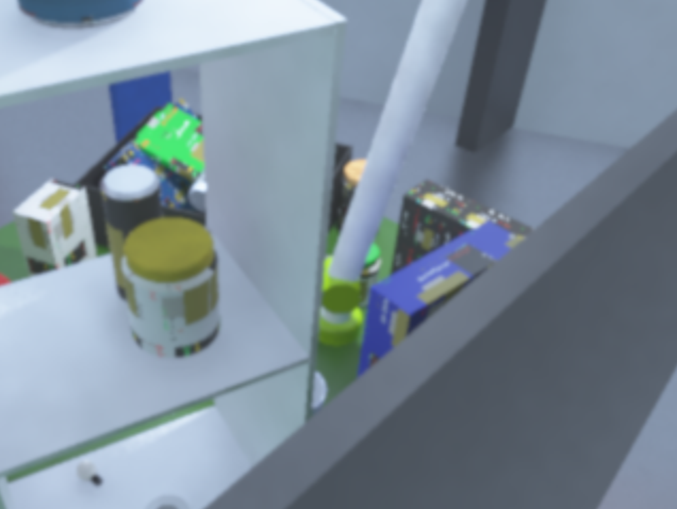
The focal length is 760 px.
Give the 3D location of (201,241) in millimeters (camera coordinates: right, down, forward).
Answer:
(-120, -11, 650)

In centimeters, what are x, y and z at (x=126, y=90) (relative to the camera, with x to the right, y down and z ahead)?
(-78.2, -60.4, 275.4)

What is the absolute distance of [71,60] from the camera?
0.45 meters

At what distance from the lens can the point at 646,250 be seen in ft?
1.78

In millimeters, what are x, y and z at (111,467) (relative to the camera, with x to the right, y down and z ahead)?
(-294, 277, 940)

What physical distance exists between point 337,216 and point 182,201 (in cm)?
29.0

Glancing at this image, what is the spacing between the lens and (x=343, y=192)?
133.2 centimetres

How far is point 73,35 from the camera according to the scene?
1.553 ft

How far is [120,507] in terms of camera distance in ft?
2.94

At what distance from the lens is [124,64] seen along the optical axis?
1.456 ft

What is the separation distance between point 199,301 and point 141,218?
0.10 metres

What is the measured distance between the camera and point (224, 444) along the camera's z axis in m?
0.99

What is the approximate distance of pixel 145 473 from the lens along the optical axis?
3.079ft

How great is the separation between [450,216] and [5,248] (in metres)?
0.77

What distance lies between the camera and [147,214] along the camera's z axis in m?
0.67
